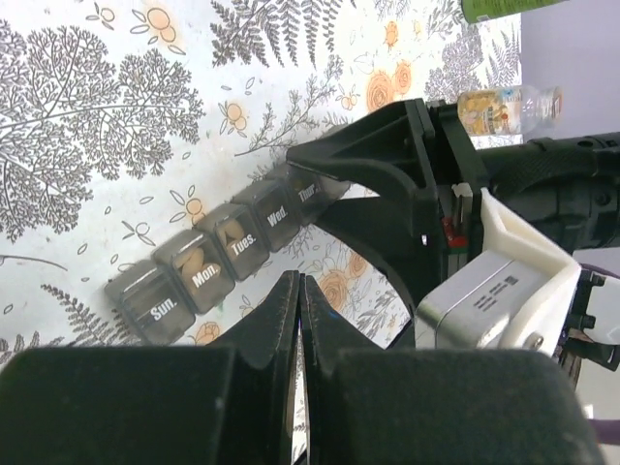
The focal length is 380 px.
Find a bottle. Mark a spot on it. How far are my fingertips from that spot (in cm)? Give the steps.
Where the fingertips would meet: pixel (298, 282), depth ≈ 14.9 cm
Bottle: pixel (517, 108), depth ≈ 39.0 cm
Forward = object depth - fingertip depth = 39.0 - 14.9 = 24.1 cm
Right of the fingertips ≈ 22.5 cm
Down from the fingertips ≈ -15.0 cm
Straight-line distance = √(forward² + right² + down²) = √(24.1² + 22.5² + (-15.0)²) = 36.2 cm
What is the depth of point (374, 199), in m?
0.259
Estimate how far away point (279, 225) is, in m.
0.231
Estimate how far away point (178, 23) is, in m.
0.193
